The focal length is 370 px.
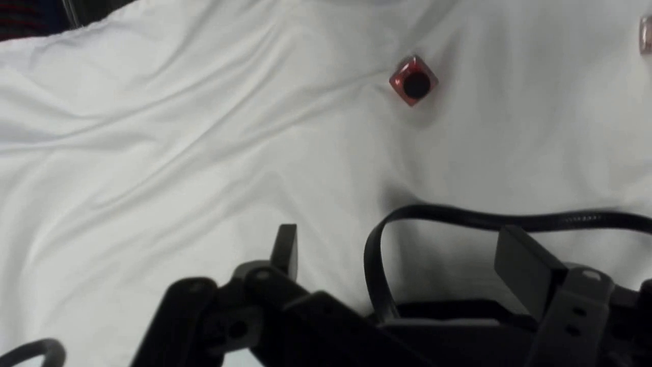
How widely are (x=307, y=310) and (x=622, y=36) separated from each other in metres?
0.315

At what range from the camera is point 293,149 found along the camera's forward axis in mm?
345

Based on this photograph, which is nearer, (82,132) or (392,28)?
(392,28)

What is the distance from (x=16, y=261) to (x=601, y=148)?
0.625 m

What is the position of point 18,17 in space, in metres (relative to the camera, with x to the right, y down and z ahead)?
(-0.948, -0.514, 1.145)

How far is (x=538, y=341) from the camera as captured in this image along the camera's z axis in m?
0.079

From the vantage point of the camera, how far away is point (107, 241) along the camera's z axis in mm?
416

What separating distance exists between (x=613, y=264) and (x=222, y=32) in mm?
391

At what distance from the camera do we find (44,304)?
465 mm

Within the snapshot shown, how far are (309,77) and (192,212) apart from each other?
18.4 centimetres

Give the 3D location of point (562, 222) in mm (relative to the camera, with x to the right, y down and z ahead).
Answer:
(198, 31, 317)

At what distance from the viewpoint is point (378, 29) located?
0.302m

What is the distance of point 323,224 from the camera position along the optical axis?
361 millimetres

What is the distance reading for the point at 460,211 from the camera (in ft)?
1.088

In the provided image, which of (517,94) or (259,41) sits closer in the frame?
(517,94)

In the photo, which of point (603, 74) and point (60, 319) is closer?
point (603, 74)

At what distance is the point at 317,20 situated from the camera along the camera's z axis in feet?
1.012

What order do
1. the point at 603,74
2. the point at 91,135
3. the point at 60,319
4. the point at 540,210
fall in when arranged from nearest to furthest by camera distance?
1. the point at 603,74
2. the point at 540,210
3. the point at 91,135
4. the point at 60,319

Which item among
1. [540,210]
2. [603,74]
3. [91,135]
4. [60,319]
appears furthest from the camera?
[60,319]

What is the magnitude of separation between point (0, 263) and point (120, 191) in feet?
0.706

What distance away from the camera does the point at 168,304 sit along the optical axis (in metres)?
0.100

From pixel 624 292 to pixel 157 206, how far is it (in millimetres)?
386

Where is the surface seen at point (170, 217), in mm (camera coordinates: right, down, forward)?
(-165, 33, 392)
